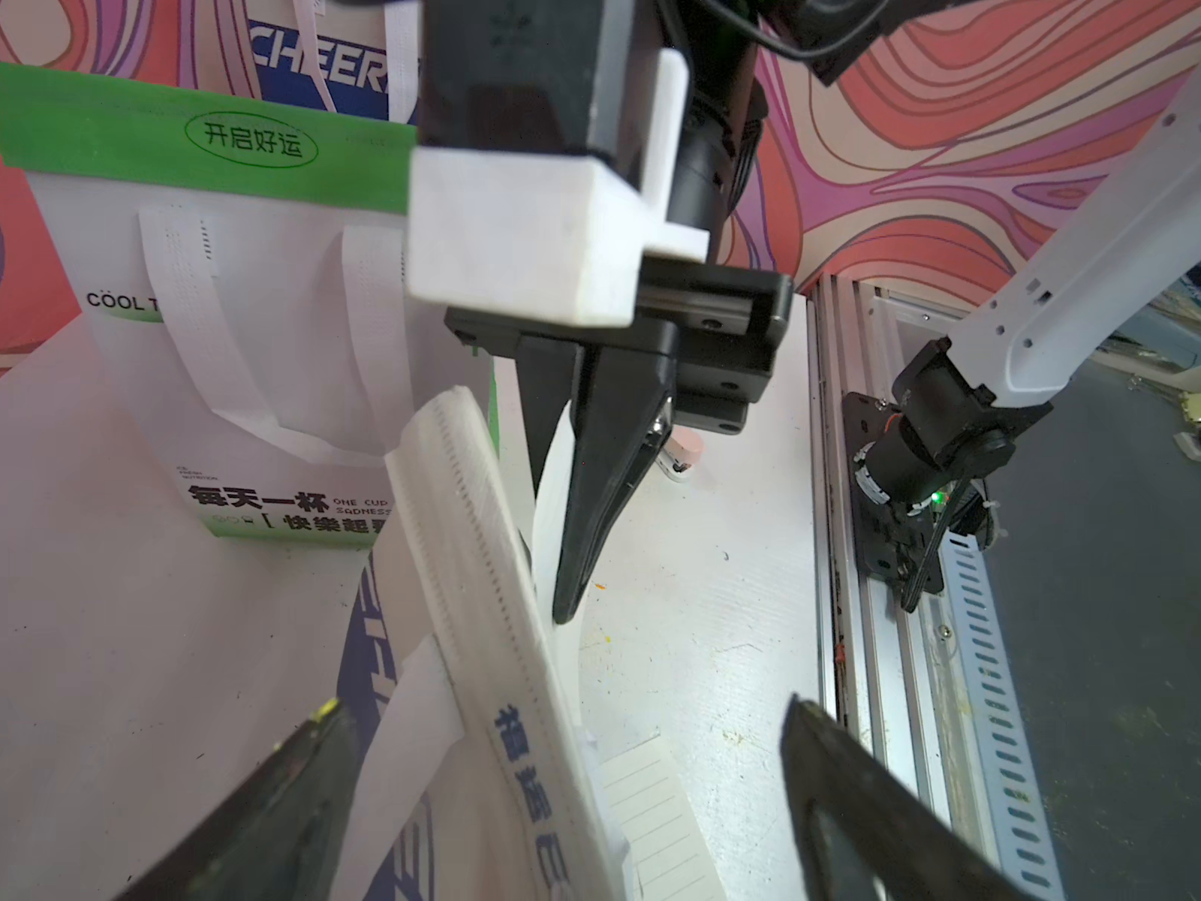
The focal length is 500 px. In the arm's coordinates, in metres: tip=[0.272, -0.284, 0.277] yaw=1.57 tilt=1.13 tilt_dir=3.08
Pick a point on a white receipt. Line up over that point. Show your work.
White receipt: at (648, 799)
Going straight down, the gripper lands at: (547, 755)
Error right in the image ≈ 0.089 m
Error up in the image ≈ 0.010 m (as if seen from straight overhead; perspective puts the point's pixel below the landing spot)
Image right, in the arm's axes = (cos(yaw), sin(yaw)) = (cos(1.57), sin(1.57)) = (0.001, 1.000)
Image up, in the arm's axes = (-sin(yaw), cos(yaw)) = (-1.000, 0.001)
Move = error right · image right + error up · image up = 0.089 · (0.001, 1.000) + 0.010 · (-1.000, 0.001) = (-0.010, 0.089) m
New position = tip + move = (0.272, -0.284) + (-0.010, 0.089) = (0.262, -0.195) m
Length of the move = √((-0.010)² + 0.089²) = 0.090 m
Lined up before the move (within 0.02 m)? 0.090 ≥ 0.02, so no
